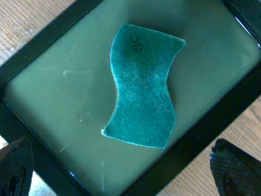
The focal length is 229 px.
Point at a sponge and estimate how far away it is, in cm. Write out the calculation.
Location: (142, 86)
Edges: (134, 145), (150, 29)
Span in the image = sqrt((150 - 134)^2 + (145 - 29)^2) = 117 px
Actual span: about 11.4 cm
Distance from the camera = focal length * actual span / span in the image = 229 * 11.4 / 117 = 22.3 cm
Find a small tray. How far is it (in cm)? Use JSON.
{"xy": [240, 1], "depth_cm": 24.3}
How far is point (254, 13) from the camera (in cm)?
23.8
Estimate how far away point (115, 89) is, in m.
0.250
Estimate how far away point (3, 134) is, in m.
0.204
